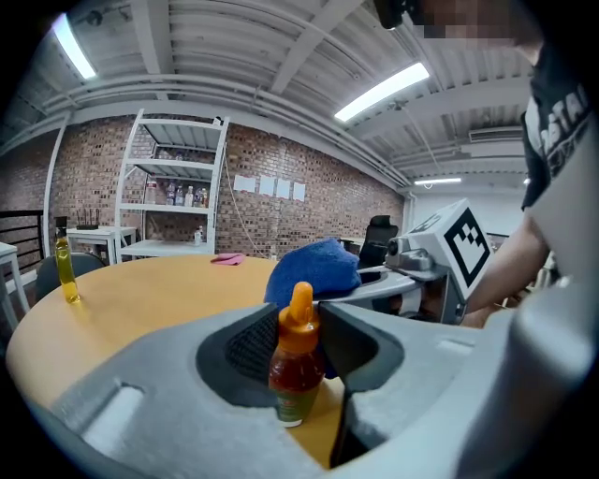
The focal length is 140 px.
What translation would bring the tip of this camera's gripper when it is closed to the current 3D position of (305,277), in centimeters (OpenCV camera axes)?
(-0.2, -1.7, 1.2)

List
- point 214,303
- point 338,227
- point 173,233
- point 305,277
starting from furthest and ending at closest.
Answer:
1. point 338,227
2. point 173,233
3. point 214,303
4. point 305,277

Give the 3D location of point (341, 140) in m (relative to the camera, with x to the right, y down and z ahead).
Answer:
(0.761, -1.729, 2.220)

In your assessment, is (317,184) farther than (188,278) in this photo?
Yes

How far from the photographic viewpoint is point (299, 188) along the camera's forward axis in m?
2.348

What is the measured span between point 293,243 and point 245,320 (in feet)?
7.660

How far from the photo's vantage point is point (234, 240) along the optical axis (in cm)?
191.6

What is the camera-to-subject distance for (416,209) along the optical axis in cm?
417.0

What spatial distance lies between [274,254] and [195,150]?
76.04 inches

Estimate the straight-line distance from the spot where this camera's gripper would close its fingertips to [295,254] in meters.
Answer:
0.046

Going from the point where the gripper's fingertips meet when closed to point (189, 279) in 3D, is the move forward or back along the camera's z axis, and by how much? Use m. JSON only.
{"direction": "forward", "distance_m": 0.302}

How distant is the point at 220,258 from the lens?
635 millimetres

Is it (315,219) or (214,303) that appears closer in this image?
(214,303)

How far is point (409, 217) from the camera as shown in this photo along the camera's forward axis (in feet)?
14.124

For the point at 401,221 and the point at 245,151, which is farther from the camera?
the point at 401,221

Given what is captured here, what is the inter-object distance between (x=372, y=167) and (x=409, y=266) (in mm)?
4175

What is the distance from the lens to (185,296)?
0.314 m

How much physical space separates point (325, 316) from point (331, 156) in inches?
122.87

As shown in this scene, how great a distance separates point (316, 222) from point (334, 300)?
2.547 metres

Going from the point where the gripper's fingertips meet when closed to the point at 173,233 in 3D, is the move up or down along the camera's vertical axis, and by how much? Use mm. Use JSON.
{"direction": "up", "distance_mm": 87}

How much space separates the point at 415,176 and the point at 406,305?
555.0 centimetres

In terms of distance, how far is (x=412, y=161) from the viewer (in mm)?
2811

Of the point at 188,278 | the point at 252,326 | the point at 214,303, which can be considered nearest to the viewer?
the point at 252,326

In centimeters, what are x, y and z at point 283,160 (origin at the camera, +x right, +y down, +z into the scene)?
(-26.0, -123.3, 213.0)

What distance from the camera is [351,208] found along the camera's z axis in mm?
3092

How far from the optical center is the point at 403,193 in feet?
13.677

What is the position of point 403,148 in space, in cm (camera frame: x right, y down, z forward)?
(247.4, -207.9, 256.3)
